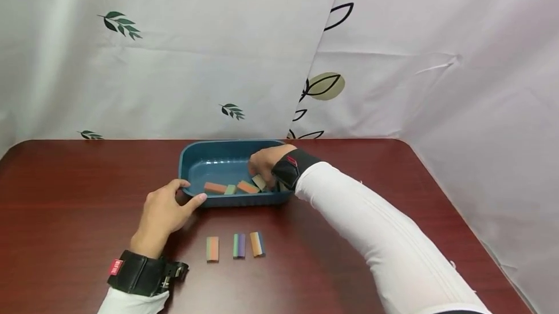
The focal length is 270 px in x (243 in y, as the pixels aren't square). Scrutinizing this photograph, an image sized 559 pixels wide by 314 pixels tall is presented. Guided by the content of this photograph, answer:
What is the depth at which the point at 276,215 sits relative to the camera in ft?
1.798

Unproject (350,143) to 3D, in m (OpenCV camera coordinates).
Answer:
(0.189, -0.041, 0.743)

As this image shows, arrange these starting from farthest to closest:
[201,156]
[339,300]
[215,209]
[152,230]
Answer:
[201,156] > [215,209] > [339,300] > [152,230]

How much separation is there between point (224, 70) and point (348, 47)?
249 mm

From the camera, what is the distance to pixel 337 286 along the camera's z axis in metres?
0.462

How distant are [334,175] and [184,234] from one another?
0.968 ft

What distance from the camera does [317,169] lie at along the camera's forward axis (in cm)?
39.1

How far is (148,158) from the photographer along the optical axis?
2.153 ft

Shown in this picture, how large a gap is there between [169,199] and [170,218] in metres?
0.037

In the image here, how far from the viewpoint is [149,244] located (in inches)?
13.95

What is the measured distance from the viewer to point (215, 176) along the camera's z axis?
0.569m

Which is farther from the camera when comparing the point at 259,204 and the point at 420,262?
the point at 259,204

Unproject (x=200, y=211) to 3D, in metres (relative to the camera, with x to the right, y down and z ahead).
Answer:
(-0.157, 0.121, 0.509)

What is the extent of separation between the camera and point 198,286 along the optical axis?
0.412m

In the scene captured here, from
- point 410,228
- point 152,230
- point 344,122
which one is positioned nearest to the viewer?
point 410,228

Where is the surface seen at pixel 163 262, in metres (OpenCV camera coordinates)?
(-0.164, 0.166, 0.354)

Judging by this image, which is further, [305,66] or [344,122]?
[344,122]

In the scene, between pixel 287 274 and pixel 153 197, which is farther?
pixel 287 274

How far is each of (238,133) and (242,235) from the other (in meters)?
0.297

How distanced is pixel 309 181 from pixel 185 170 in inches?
11.73

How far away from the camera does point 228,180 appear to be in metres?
0.567

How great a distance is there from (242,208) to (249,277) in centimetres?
14.8

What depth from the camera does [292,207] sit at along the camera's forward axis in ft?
1.863
